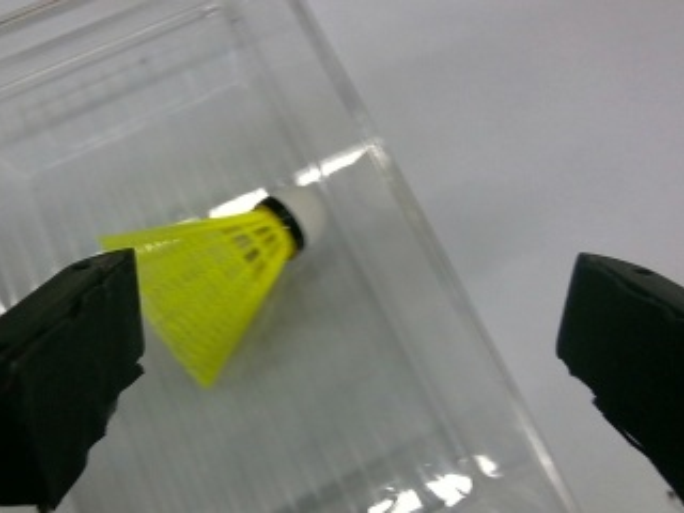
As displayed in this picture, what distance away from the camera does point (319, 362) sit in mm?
195

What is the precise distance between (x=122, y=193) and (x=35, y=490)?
0.540 ft

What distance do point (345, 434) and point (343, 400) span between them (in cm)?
1.4

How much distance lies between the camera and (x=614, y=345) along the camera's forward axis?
8.1 centimetres

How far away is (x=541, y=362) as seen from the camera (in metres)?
0.202

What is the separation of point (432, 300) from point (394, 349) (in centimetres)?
2.7

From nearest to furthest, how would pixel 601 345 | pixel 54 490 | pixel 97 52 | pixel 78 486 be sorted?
pixel 54 490
pixel 601 345
pixel 78 486
pixel 97 52

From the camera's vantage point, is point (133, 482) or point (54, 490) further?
point (133, 482)

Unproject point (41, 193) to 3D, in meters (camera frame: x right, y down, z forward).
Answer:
(-0.136, -0.029, 0.199)

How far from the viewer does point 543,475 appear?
193 mm

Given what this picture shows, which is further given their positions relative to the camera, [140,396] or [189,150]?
[189,150]

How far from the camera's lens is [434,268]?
0.206 metres

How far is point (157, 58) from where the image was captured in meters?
0.214

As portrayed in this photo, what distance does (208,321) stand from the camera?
166mm

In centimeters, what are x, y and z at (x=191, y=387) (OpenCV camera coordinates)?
(-6.3, 5.5, 18.9)

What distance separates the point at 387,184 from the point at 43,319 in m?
0.166

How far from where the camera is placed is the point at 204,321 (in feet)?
0.544

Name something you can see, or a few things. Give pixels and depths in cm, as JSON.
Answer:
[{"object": "shuttlecock", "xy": [223, 281], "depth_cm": 16.6}]
